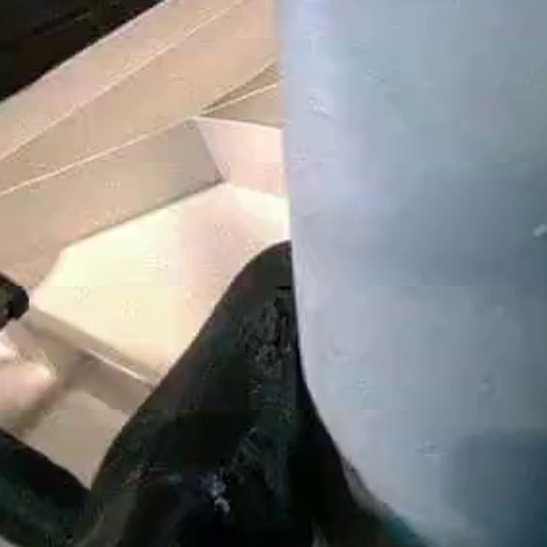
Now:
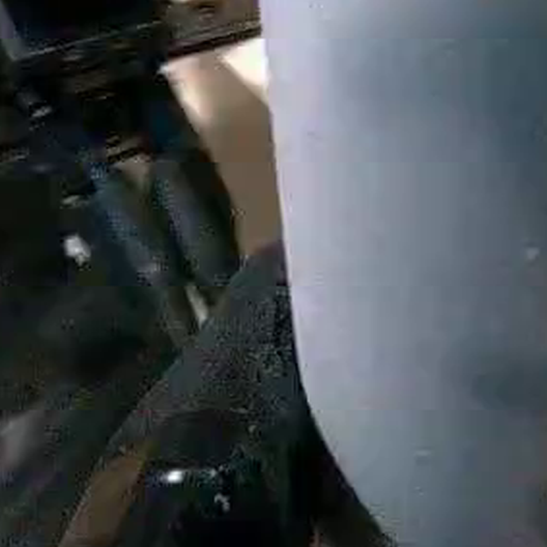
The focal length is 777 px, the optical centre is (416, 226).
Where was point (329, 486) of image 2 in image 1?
on the gripper
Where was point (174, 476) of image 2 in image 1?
on the gripper
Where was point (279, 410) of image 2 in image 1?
on the gripper
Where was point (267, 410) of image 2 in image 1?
on the gripper
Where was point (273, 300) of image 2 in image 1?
on the gripper
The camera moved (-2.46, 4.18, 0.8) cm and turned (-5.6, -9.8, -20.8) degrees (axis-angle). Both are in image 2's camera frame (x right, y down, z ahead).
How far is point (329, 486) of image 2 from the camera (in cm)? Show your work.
Match in image 1: it moves with the camera, so can't triangulate
Estimated depth ≈ 7.4 cm
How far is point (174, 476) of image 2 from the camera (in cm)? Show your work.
Match in image 1: it moves with the camera, so can't triangulate
Estimated depth ≈ 5.9 cm
